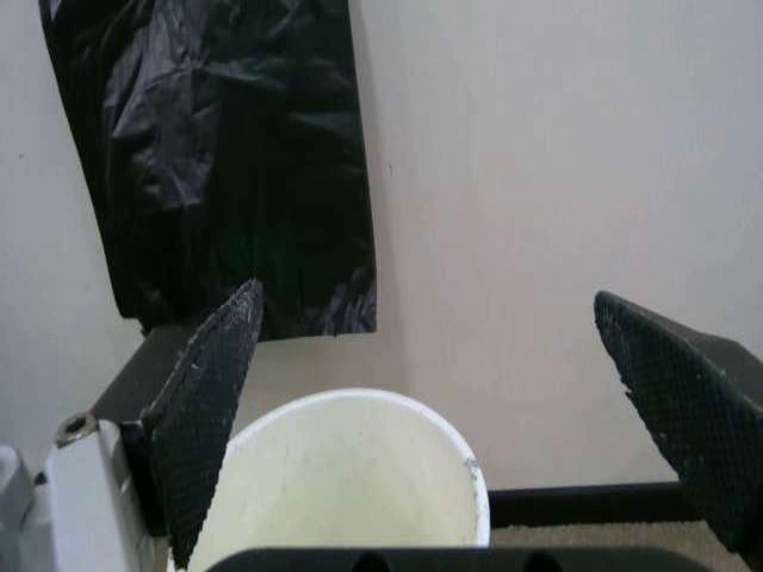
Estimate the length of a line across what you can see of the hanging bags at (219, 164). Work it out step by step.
Physical size ≈ 32.8 cm
Edges: (84, 178), (363, 150)
Size in the image = sqrt((363 - 84)^2 + (178 - 150)^2) = 280 px
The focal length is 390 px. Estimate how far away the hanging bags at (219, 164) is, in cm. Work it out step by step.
Depth = focal length * physical size / size in the image = 390 * 32.8 / 280 = 45.7 cm
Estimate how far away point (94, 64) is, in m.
0.41
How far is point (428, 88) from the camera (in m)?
0.46
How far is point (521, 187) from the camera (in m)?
0.48
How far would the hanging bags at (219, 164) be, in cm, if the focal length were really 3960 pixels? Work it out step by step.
Depth = focal length * physical size / size in the image = 3960 * 32.8 / 280 = 463.9 cm
